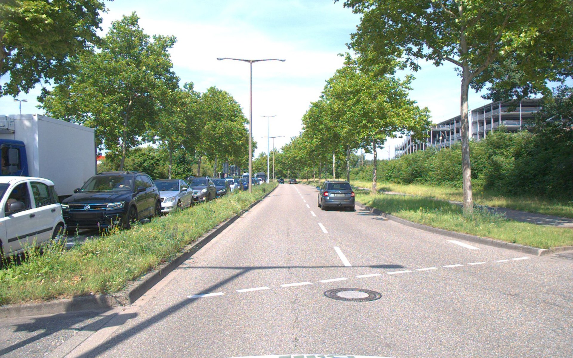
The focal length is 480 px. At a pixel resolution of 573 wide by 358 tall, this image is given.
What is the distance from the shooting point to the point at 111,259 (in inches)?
263

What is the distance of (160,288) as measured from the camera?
638cm

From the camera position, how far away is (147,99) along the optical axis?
37.5 meters

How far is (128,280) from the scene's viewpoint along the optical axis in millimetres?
6070

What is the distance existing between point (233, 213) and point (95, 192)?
15.4 feet

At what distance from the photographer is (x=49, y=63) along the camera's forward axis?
22.5 metres

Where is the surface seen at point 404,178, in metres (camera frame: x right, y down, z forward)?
(15.32, 0.30, 64.90)

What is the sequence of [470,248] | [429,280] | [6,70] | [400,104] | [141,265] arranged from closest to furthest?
[141,265] → [429,280] → [470,248] → [6,70] → [400,104]

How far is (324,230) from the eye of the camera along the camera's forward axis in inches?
541

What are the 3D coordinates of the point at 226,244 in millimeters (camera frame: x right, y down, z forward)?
(-1422, 1440, 10625)

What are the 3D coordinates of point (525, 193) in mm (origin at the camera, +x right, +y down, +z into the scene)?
(15797, 1090, 32420)

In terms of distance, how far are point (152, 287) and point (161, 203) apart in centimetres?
1012

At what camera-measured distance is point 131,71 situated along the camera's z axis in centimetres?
3165

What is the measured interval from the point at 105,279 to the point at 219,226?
25.0ft

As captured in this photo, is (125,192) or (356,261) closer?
(356,261)

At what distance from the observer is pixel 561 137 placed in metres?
25.5

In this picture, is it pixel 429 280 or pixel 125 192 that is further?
pixel 125 192

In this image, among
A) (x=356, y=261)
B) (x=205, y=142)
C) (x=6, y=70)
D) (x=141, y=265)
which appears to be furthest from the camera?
(x=205, y=142)

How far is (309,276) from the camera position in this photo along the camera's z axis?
7328mm

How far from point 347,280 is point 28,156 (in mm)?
10944

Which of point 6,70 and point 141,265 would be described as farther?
point 6,70

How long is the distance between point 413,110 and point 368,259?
25942 millimetres

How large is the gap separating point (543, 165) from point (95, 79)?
31313 mm
